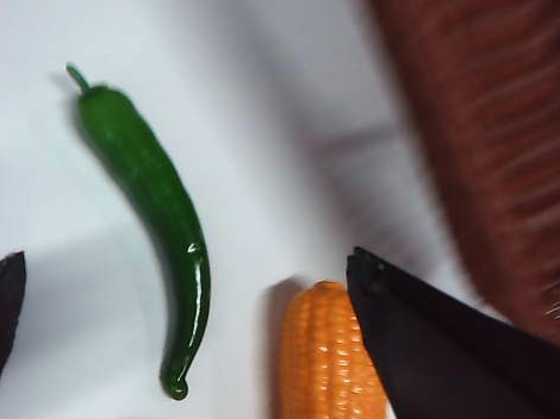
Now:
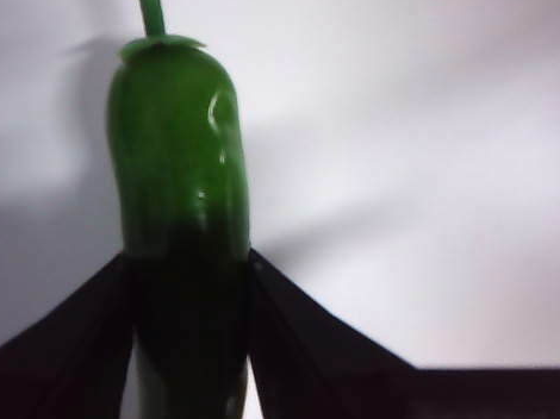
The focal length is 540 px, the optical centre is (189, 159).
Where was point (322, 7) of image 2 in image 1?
[206, 86]
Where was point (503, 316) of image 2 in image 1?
[304, 253]
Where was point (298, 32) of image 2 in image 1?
[194, 95]
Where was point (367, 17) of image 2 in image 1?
[228, 94]
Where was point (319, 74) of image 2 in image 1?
[205, 117]
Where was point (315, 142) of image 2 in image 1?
[202, 149]
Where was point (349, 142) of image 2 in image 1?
[220, 152]
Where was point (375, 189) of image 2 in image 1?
[234, 178]
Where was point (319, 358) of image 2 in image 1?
on the gripper
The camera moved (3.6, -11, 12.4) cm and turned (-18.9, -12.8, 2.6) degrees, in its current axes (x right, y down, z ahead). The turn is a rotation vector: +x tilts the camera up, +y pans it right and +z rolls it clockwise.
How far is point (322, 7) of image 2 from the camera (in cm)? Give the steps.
In image 1: (206, 86)
Lens distortion: small
Corrected for the turn = (206, 86) rotated by (18.9, 12.8, -2.6) degrees = (331, -122)
Shift in y = -122 - 7 = -129 px
Pixels from centre = -122 - 159 = -281 px
Depth = (focal length × move down - pixels from centre × move ahead) / shift = (540 × (-11) - (-281) × 12.4) / (-129) = (-5940 - (-3484.4)) / (-129) = -2455.6 / (-129) = 19.0 cm
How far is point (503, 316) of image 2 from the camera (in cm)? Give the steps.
In image 1: (304, 253)
Lens distortion: small
Corrected for the turn = (304, 253) rotated by (18.9, 12.8, -2.6) degrees = (440, 64)
Shift in y = 64 - 316 = -252 px
Pixels from centre = 64 - 159 = -95 px
Depth = (focal length × move down - pixels from centre × move ahead) / shift = (540 × (-11) - (-95) × 12.4) / (-252) = (-5940 - (-1178)) / (-252) = -4762 / (-252) = 18.9 cm
